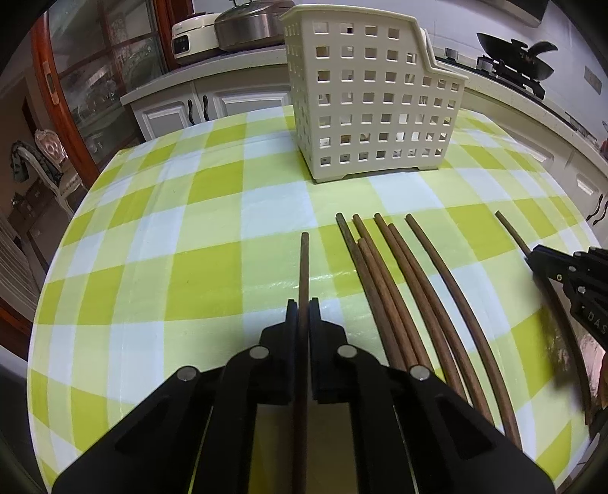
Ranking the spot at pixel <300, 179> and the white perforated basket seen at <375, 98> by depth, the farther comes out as the spot at pixel <300, 179>.
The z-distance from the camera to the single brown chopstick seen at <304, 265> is 15.1cm.
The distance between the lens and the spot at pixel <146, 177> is 24.9cm.
